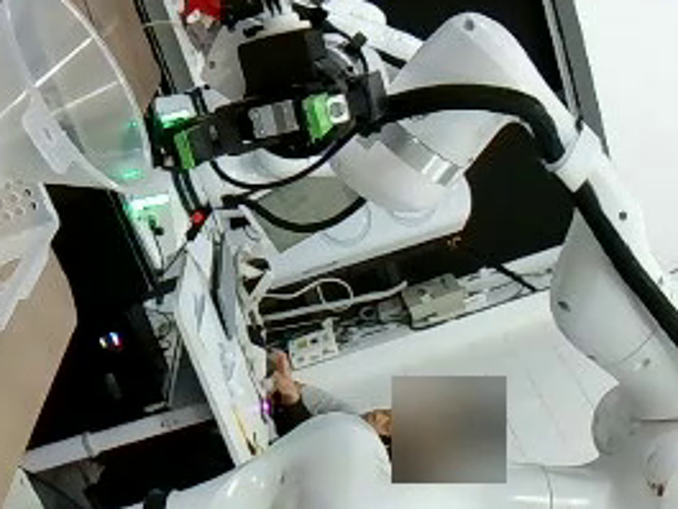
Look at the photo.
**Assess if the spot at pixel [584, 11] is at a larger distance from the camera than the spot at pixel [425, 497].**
yep

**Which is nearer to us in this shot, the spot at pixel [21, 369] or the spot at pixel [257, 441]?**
spot at pixel [21, 369]

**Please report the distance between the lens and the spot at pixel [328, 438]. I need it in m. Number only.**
0.86

